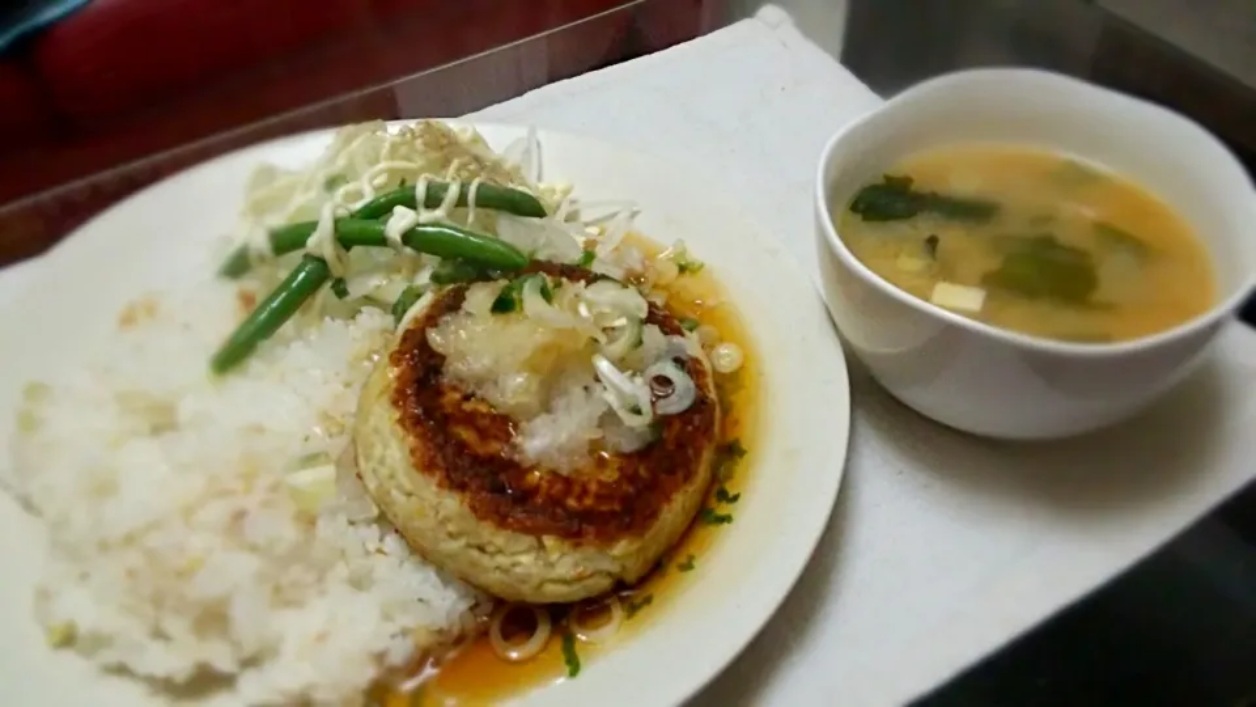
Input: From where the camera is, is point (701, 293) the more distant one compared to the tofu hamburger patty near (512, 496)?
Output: yes
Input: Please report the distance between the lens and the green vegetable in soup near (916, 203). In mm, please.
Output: roughly 503 mm
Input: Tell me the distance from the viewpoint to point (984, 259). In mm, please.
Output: roughly 490 mm
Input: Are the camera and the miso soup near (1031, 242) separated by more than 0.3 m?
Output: yes
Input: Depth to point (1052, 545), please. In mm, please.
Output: roughly 472 mm
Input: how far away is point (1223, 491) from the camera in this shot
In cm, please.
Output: roughly 47.9 cm
